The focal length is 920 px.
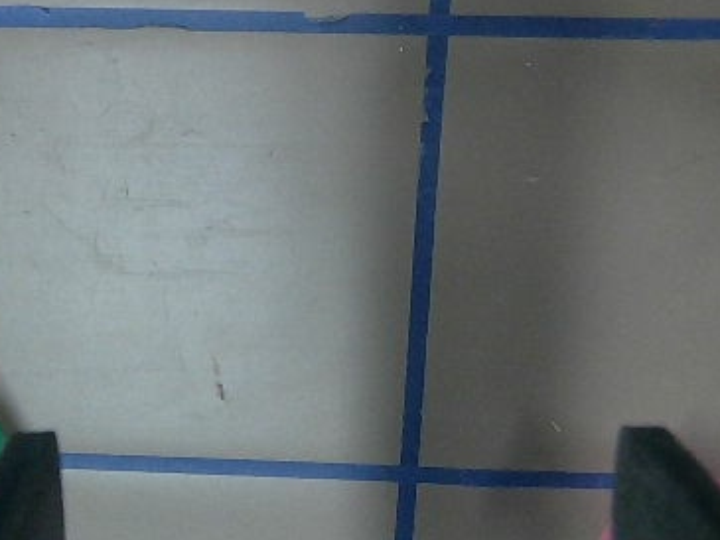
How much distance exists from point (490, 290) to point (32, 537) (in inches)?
14.68

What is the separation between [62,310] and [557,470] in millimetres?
277

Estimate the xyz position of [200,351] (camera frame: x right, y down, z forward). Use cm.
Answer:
(-8.4, 4.3, 48.4)

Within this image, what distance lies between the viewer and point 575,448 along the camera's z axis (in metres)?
0.509

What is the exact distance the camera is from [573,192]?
467 millimetres

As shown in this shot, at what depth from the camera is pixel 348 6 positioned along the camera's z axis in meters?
0.434

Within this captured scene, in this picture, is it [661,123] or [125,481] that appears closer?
[661,123]

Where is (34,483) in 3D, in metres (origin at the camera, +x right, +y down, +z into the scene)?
(-0.045, 0.030, 0.127)

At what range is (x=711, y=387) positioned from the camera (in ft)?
1.644

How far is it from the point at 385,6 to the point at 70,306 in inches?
8.73

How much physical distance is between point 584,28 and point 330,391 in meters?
0.222

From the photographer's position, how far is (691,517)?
0.405 feet

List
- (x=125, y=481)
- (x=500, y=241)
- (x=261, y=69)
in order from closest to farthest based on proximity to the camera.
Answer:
1. (x=261, y=69)
2. (x=500, y=241)
3. (x=125, y=481)

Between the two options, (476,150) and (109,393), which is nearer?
(476,150)

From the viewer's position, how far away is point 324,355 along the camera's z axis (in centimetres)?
48.8

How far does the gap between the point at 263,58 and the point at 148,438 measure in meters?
0.214

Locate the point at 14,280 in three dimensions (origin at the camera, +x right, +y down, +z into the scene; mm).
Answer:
(-180, 6, 468)

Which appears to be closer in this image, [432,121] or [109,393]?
[432,121]

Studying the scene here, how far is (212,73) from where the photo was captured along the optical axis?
1.446 ft

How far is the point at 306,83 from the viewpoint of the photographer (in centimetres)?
44.4

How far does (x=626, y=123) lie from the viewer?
45.7cm

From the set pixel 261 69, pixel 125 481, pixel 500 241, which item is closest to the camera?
pixel 261 69

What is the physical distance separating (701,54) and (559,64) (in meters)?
0.066
